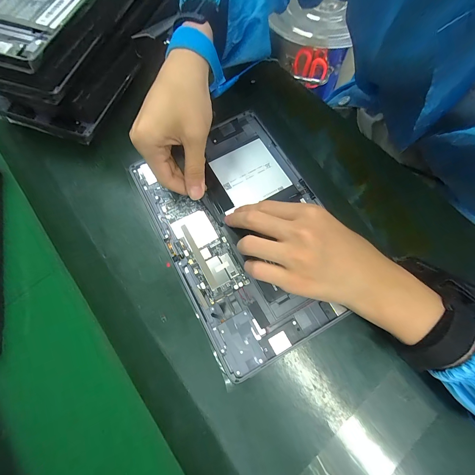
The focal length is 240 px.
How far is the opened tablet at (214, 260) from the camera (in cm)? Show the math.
Edge pixels: (212, 128), (306, 338)
True size ≈ 24.4 cm
Size in pixels = √((306 − 212)² + (338 − 128)²) = 230 px
Distance = focal length × true size / size in pixels = 240 × 24.4 / 230 = 25.5 cm
